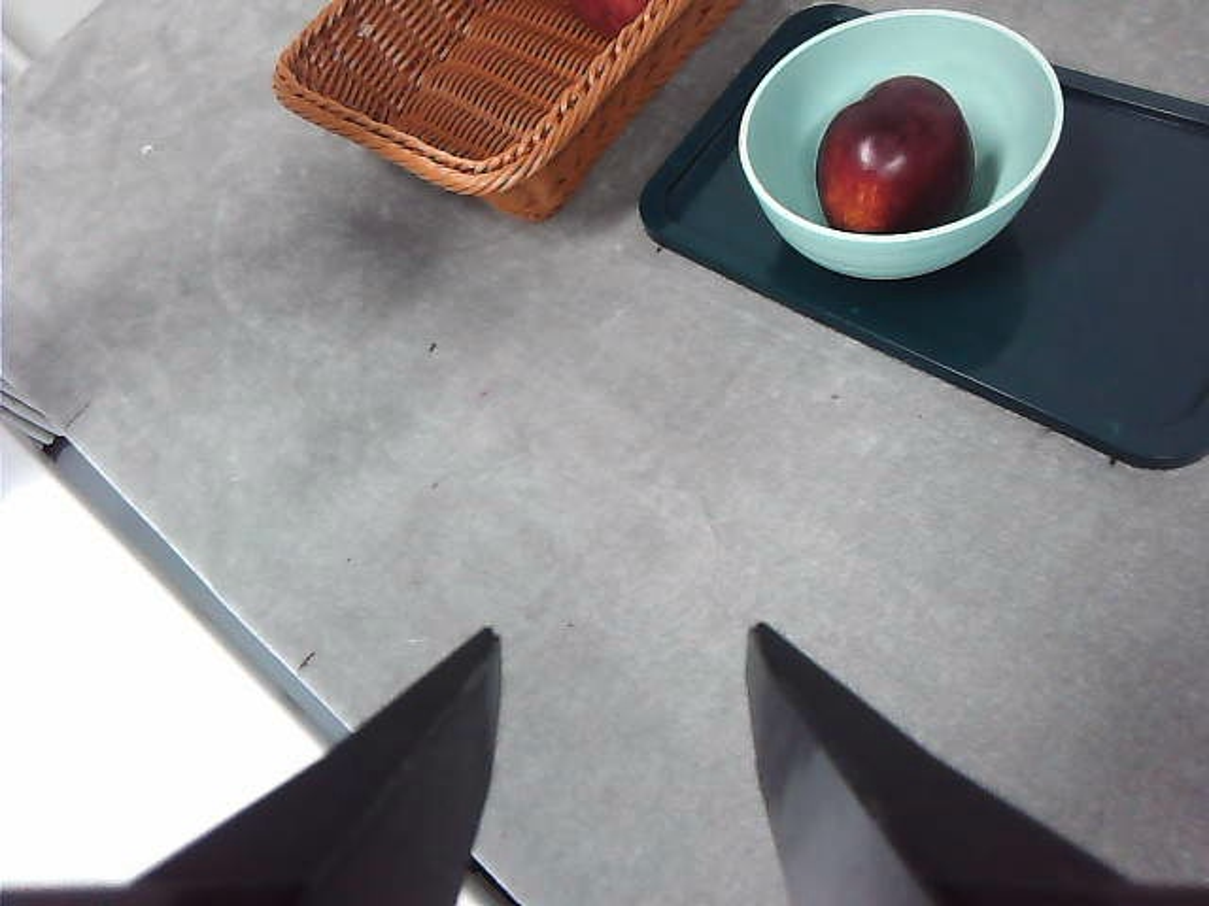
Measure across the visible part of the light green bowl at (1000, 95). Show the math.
Physical size ≈ 11.9 cm
Opposite edges: (771, 225), (1035, 49)
Size in pixels = √((1035 − 771)² + (225 − 49)²) = 317 px
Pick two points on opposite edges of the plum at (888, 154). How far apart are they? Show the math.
Physical size ≈ 5.9 cm
Opposite edges: (818, 154), (971, 154)
Size in pixels = 971 − 818 = 153 px
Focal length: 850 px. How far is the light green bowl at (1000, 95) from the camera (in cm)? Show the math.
Distance from the camera = focal length × physical size / size in pixels = 850 × 11.9 / 317 = 31.9 cm
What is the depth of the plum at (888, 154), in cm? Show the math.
Distance from the camera = focal length × physical size / size in pixels = 850 × 5.9 / 153 = 32.8 cm
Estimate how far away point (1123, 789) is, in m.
0.268
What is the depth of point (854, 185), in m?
0.340
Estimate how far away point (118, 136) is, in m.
0.581
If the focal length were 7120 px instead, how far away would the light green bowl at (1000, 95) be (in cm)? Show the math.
Distance from the camera = focal length × physical size / size in pixels = 7120 × 11.9 / 317 = 267.3 cm
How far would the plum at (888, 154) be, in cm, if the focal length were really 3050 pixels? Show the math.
Distance from the camera = focal length × physical size / size in pixels = 3050 × 5.9 / 153 = 117.6 cm
